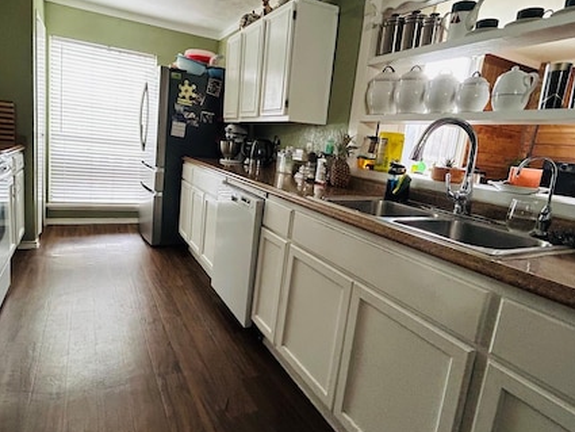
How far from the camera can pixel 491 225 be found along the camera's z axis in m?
1.41

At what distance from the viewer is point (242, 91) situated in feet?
9.56

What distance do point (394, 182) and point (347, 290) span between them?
0.71m

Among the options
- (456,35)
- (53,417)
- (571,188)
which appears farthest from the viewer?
(571,188)

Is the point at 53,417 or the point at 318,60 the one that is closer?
the point at 53,417

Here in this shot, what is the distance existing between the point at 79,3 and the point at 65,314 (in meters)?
3.24

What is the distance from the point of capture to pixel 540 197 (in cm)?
139

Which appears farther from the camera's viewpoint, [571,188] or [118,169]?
[118,169]

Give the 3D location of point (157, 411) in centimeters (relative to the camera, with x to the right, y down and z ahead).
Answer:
(-55, 80, 144)

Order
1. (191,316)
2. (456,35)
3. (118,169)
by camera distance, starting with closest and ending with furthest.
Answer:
1. (456,35)
2. (191,316)
3. (118,169)

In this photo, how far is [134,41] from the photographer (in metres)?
3.70

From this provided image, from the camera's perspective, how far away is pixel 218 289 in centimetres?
231

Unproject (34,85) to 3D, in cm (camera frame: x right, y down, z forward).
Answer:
(-220, -113, 279)

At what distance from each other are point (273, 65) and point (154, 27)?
222cm

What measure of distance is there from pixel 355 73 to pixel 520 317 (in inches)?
69.8

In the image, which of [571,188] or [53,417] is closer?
[53,417]

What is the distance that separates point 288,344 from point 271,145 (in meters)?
1.97

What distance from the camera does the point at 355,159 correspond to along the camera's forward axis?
7.19ft

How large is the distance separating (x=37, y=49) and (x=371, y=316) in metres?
3.55

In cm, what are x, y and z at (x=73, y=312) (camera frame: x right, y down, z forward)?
(-131, 58, 205)

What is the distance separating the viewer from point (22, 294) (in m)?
2.17

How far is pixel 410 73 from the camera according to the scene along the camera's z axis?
70.6 inches

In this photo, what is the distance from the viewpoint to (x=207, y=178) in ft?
8.71
